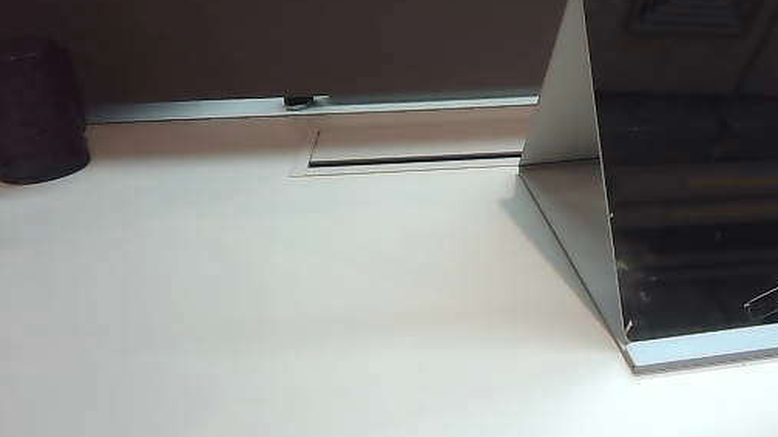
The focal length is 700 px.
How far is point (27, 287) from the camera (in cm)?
41.2
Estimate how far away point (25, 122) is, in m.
0.53
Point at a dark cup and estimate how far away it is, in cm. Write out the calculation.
Pixel: (31, 111)
Endpoints: (18, 39), (38, 183)
Span in the image = √((38 − 18)² + (183 − 39)²) = 145 px
True span ≈ 10.8 cm
Distance from the camera = focal length × true span / span in the image = 700 × 10.8 / 145 = 52.1 cm
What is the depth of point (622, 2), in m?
0.36
